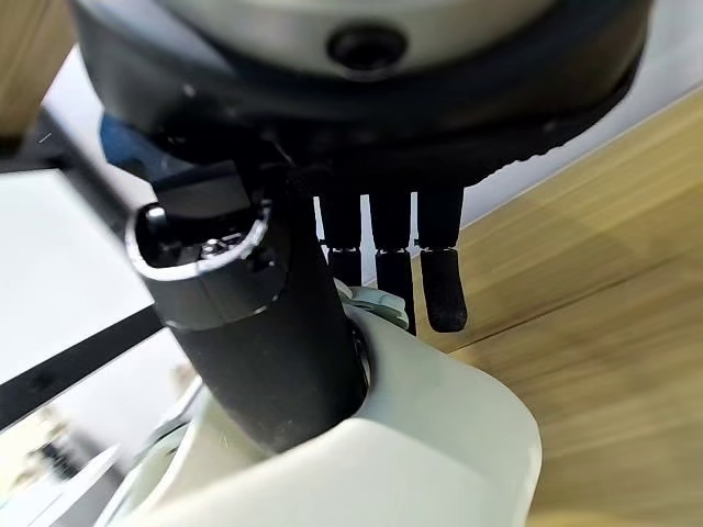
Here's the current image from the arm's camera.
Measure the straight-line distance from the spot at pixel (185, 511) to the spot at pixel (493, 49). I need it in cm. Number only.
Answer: 9.2
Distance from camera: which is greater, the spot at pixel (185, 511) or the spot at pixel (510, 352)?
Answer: spot at pixel (510, 352)
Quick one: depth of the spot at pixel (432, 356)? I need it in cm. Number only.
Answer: 7.9
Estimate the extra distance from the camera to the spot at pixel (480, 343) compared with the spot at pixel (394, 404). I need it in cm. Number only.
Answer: 17.1
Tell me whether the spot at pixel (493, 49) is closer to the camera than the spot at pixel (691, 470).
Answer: Yep
